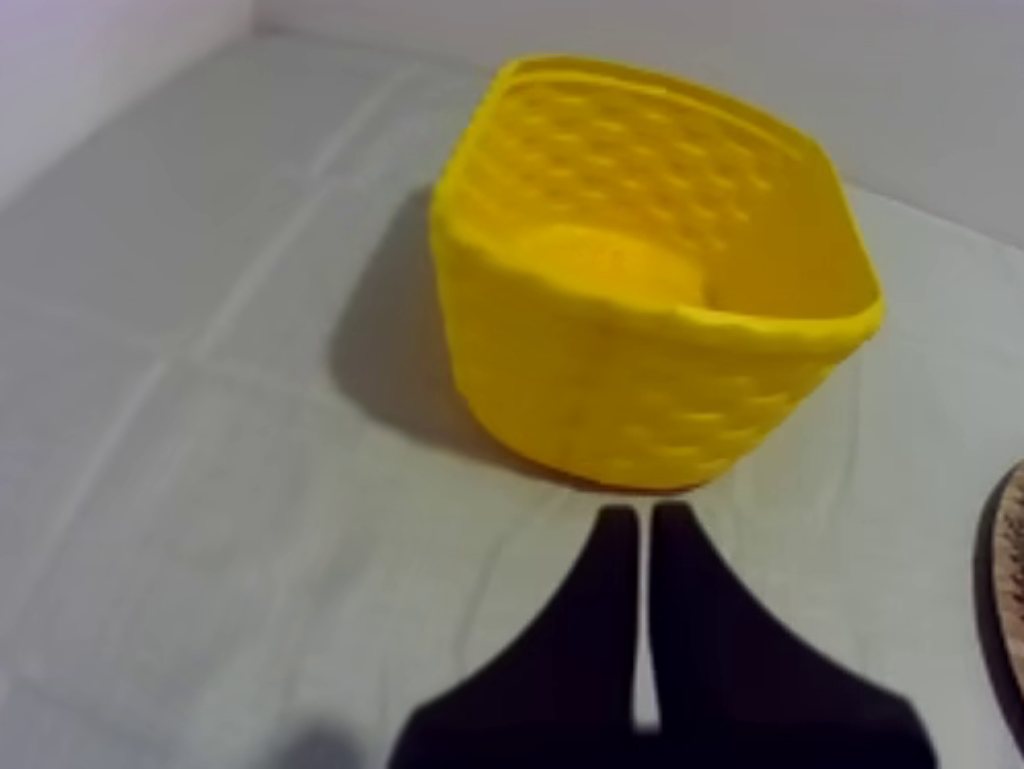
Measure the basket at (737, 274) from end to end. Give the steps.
True span ≈ 17.6 cm
Opposite edges: (439, 181), (825, 375)
Span in the image = √((825 − 439)² + (375 − 181)²) = 432 px
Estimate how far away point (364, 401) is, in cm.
37.1
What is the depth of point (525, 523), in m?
0.34
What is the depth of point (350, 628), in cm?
28.3
